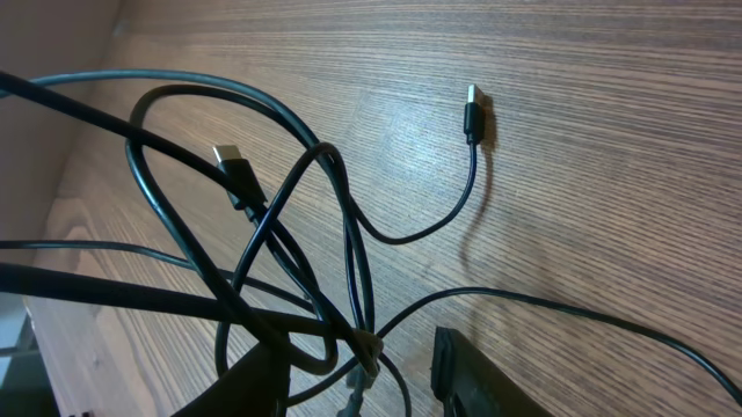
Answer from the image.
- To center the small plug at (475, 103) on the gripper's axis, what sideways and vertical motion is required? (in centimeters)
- It's 6 cm to the right and 4 cm up.
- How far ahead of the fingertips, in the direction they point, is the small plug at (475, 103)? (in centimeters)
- About 15 cm.
